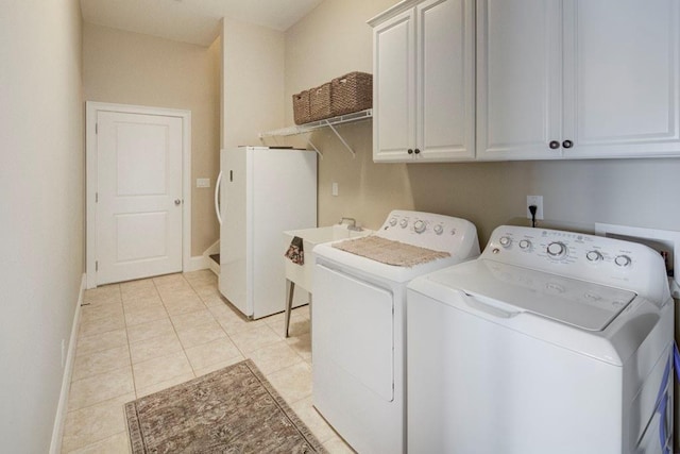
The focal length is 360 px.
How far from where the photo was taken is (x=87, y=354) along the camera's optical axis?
104 inches

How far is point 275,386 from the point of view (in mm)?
2279

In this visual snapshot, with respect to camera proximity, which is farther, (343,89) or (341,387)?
(343,89)

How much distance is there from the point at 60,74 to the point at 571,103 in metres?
2.77

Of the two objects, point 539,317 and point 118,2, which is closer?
point 539,317

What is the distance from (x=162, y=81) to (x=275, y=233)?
269 centimetres

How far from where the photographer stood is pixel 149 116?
4.39 m

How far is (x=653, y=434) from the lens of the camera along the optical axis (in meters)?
1.14

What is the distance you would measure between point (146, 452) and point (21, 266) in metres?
1.08

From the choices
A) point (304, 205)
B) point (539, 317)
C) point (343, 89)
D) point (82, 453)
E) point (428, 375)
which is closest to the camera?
point (539, 317)

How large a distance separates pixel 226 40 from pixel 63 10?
5.39 feet

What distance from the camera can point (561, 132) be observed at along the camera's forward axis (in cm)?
134

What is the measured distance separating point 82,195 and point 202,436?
3.30 metres

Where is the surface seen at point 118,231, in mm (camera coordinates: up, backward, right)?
(-51, -4316, -2642)

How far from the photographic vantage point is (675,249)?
1324 mm

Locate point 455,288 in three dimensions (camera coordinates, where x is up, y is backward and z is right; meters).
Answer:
(-0.22, -1.32, 0.42)

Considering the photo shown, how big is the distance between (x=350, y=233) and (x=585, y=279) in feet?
5.82

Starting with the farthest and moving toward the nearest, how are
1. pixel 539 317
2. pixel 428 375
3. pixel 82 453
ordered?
pixel 82 453 → pixel 428 375 → pixel 539 317

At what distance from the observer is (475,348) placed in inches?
46.7

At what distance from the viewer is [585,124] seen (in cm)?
129

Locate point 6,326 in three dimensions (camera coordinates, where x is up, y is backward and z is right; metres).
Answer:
(-0.29, -1.05, -0.97)

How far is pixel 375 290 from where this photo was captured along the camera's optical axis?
1.57m
